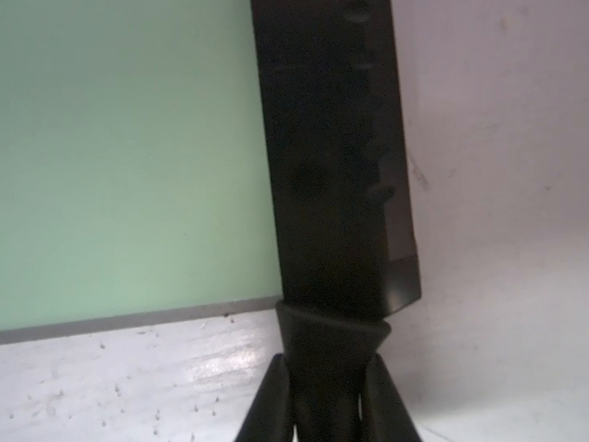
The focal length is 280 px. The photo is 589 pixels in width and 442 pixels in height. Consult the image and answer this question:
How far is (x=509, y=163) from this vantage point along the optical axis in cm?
8.7

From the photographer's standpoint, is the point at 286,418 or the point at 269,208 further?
the point at 269,208

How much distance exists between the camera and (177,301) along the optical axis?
0.10m

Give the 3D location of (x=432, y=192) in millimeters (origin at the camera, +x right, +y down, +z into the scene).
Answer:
(48, -9, 91)

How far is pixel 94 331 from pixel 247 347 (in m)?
0.06

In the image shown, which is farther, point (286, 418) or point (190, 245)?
point (190, 245)

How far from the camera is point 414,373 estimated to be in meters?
0.10

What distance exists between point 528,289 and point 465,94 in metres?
0.07

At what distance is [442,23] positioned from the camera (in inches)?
3.33

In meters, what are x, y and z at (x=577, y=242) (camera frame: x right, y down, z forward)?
(0.100, 0.007, 0.088)

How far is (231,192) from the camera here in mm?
97

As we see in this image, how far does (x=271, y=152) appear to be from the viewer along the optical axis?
3.28 inches

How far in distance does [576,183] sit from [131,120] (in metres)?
0.15

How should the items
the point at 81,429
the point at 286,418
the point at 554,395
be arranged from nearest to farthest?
1. the point at 286,418
2. the point at 554,395
3. the point at 81,429

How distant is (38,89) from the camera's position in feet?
0.33

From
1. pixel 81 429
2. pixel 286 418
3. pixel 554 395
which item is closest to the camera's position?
pixel 286 418

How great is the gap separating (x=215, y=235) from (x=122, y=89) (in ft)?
0.18

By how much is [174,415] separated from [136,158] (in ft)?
0.29

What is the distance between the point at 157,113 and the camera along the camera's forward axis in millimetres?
96

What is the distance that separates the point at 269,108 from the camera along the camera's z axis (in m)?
0.08

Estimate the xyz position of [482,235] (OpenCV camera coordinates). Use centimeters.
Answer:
(6.6, 0.5, 9.1)

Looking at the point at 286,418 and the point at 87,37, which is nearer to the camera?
the point at 286,418

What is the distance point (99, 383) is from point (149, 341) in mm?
25
